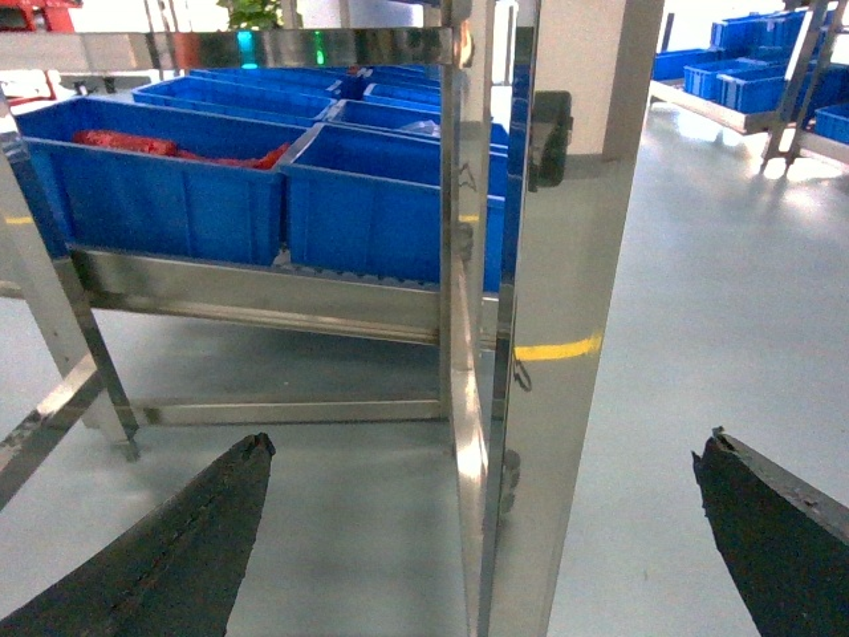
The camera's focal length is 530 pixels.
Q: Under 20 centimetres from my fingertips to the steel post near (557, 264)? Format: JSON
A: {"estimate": true}
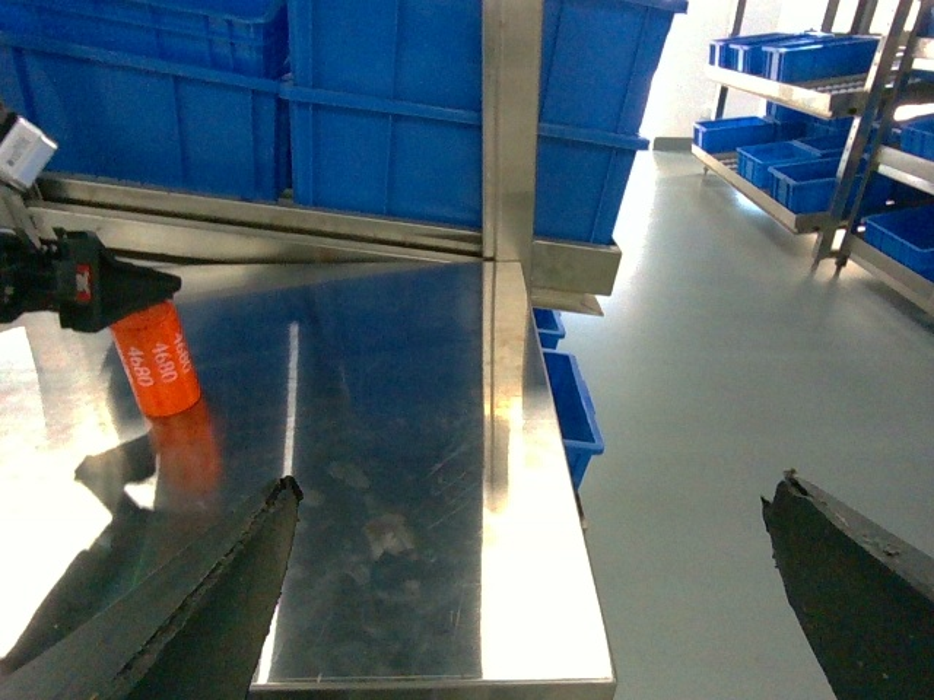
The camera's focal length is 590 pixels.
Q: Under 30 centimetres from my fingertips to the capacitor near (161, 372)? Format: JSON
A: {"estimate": false}
